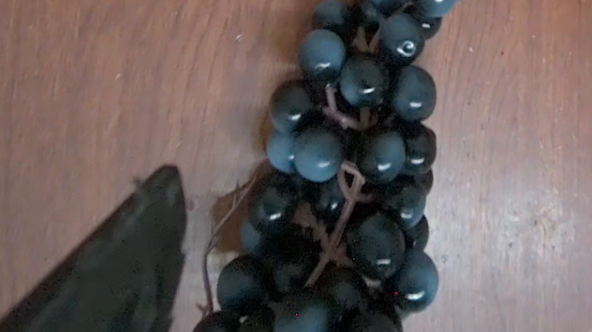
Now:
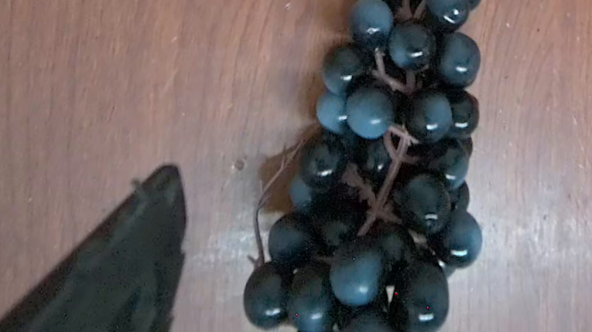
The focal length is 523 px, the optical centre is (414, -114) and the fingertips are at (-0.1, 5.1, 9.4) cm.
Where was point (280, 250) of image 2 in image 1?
[228, 298]
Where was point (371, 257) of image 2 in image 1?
[316, 311]
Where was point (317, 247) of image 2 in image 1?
[268, 292]
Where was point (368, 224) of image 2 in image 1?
[320, 268]
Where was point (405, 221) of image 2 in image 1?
[357, 265]
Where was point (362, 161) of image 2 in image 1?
[315, 200]
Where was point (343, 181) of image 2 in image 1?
[296, 221]
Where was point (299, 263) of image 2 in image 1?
[247, 312]
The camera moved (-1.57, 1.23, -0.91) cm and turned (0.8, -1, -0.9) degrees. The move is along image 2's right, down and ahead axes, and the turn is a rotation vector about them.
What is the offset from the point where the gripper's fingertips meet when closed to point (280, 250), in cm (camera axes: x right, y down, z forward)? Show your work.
In image 1: (228, 298)
Lens distortion: small
Without the rotation = (228, 298) rotated by (-0.8, 1, 0.9) degrees = (230, 304)
Disparity in y = 304 - 250 = 54 px
Pixels from centre = 304 - (-114) = 418 px
Depth = (focal length · move down - pixels from centre · move ahead) / disparity = (523 · 1.23 - 418 · (-0.91)) / 54 = (643.29 - (-380.38)) / 54 = 1023.67 / 54 = 19.0 cm
Right of the camera ≈ -4.8 cm
Down from the camera ≈ 12.4 cm
Offset = (right, down, depth) - fingertips = (-4.8, 12.4, 19.0) - (-0.1, 5.1, 9.4) = (-4.7, 7.3, 9.6) cm
Between the fingers? no
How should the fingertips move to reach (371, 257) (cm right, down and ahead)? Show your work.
In image 1: (316, 311)
Lens distortion: small
Without the rotation = (316, 311) rotated by (-0.8, 1, 0.9) degrees = (318, 320)
Disparity in y = 320 - 257 = 63 px
Pixels from centre = 320 - (-114) = 434 px
Depth = (focal length · move down - pixels from centre · move ahead) / disparity = (523 · 1.23 - 434 · (-0.91)) / 63 = (643.29 - (-394.94)) / 63 = 1038.23 / 63 = 16.5 cm
Right of the camera ≈ -1.4 cm
Down from the camera ≈ 10.9 cm
Offset = (right, down, depth) - fingertips = (-1.4, 10.9, 16.5) - (-0.1, 5.1, 9.4) = (-1.3, 5.8, 7.1) cm
Between the fingers? no
